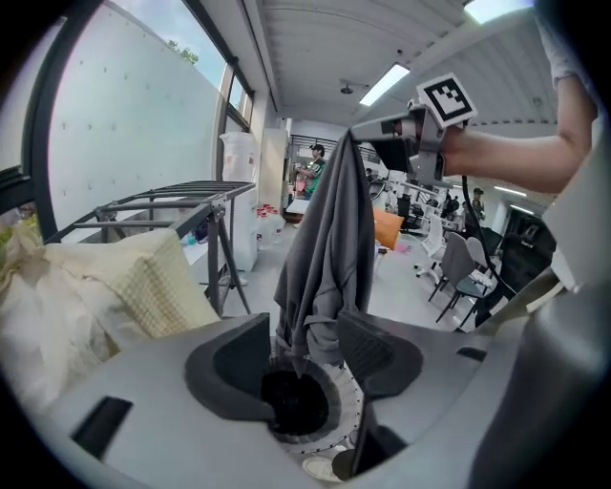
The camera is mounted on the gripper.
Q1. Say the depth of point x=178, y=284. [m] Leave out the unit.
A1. 0.137

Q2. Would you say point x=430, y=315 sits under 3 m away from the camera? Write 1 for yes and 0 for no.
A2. 1

